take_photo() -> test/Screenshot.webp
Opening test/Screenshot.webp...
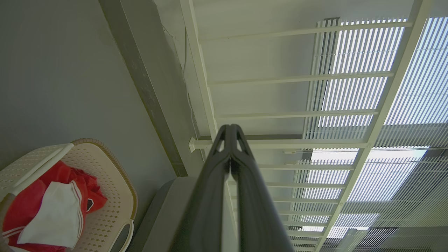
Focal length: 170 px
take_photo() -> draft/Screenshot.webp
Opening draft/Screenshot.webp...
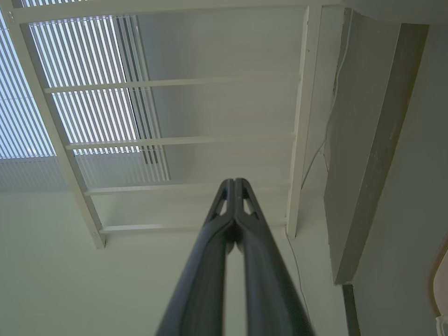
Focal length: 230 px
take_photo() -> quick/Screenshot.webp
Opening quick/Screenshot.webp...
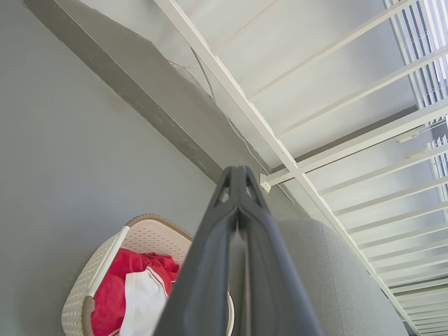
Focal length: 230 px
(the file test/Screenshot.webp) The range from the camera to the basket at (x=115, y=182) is 43.1 cm.
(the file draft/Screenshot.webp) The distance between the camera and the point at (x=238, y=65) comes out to 85.9 cm.
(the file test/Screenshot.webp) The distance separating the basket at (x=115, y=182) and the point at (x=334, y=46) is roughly 99.2 cm.
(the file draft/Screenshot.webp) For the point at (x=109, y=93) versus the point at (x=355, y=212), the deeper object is the point at (x=109, y=93).
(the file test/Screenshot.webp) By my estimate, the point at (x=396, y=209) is 128.2 cm from the camera.
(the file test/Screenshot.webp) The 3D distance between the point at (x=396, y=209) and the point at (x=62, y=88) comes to 215.0 cm.
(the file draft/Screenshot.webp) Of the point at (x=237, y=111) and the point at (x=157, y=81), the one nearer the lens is the point at (x=157, y=81).
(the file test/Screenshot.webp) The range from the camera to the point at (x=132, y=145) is 63.0 cm.
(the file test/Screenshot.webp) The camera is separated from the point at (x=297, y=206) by 121.2 cm.
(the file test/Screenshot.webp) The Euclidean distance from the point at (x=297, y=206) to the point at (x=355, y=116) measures 73.9 cm.
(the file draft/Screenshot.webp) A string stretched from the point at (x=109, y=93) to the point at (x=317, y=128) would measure 80.3 cm.
